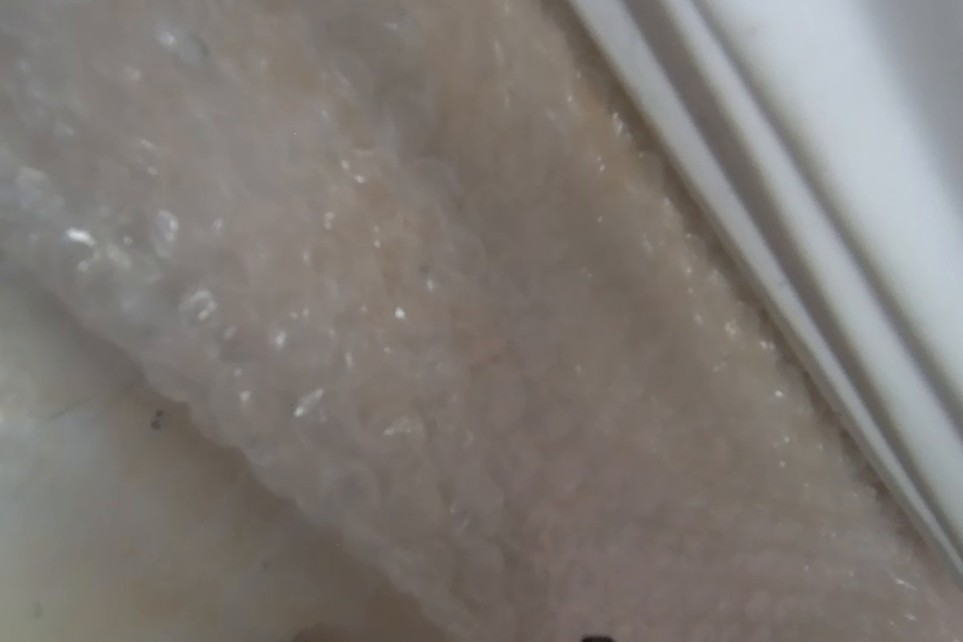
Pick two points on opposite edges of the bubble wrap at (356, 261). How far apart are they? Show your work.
Physical size ≈ 9.1 cm
Edges: (209, 434), (566, 15)
Size in pixels = √((566 - 209)² + (434 - 15)²) = 550 px
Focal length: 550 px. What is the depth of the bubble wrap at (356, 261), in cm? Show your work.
Depth = focal length × physical size / size in pixels = 550 × 9.1 / 550 = 9.1 cm
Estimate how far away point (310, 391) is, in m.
0.091
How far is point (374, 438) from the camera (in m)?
0.096
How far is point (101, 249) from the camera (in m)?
0.080
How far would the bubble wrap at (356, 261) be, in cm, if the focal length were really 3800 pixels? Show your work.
Depth = focal length × physical size / size in pixels = 3800 × 9.1 / 550 = 62.9 cm
